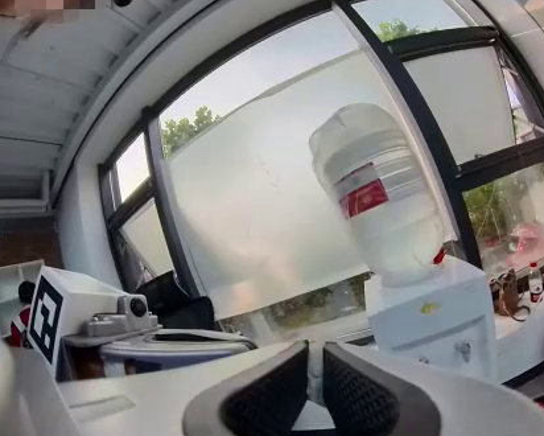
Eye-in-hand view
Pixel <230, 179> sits 1.28 m from the camera.
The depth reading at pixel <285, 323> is 1.22 m.
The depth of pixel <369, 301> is 0.43 m.
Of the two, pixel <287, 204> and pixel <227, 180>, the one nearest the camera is pixel <287, 204>.
